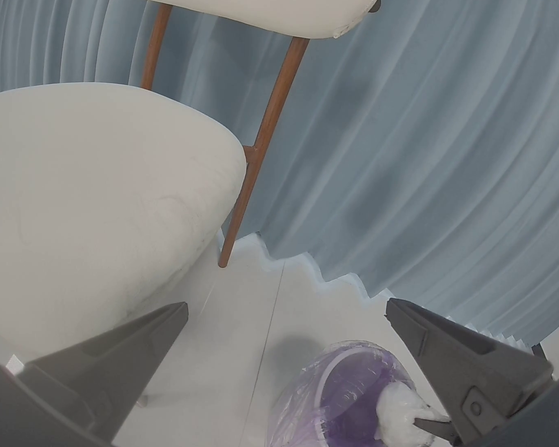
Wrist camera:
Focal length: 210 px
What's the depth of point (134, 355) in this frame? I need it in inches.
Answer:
2.2
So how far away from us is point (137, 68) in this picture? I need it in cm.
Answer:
37.4
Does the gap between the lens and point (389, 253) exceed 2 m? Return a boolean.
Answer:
false
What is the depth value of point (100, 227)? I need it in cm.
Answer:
10.6
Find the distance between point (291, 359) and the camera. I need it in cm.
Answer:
51.7
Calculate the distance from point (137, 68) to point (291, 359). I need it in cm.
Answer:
84.0
